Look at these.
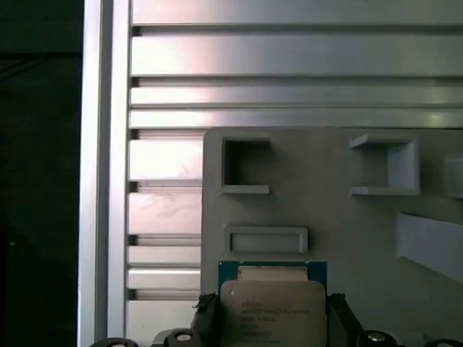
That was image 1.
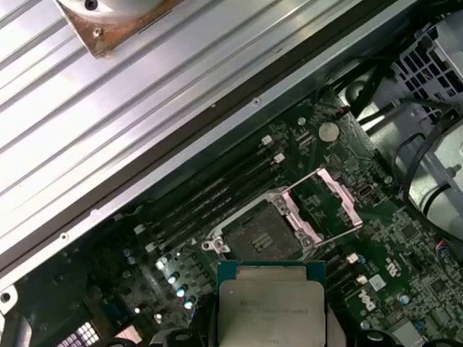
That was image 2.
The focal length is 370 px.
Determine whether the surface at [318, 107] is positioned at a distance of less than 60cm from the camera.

yep

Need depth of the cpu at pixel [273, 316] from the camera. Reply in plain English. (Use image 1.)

14.9cm from the camera.

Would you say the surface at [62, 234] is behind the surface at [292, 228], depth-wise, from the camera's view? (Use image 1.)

yep

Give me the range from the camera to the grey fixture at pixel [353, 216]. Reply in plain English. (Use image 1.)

The grey fixture at pixel [353, 216] sits about 26.4cm away.

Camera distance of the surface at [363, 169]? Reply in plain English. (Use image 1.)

It's 26.4cm away.

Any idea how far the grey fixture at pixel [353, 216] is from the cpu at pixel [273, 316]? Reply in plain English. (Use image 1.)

About 13.7cm apart.

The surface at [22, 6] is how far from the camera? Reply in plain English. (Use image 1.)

Its depth is about 118.8cm.

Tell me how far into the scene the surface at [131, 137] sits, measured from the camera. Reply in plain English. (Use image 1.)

Estimated at 28.5cm.

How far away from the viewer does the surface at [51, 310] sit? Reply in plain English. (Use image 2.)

Somewhere near 27.3cm.

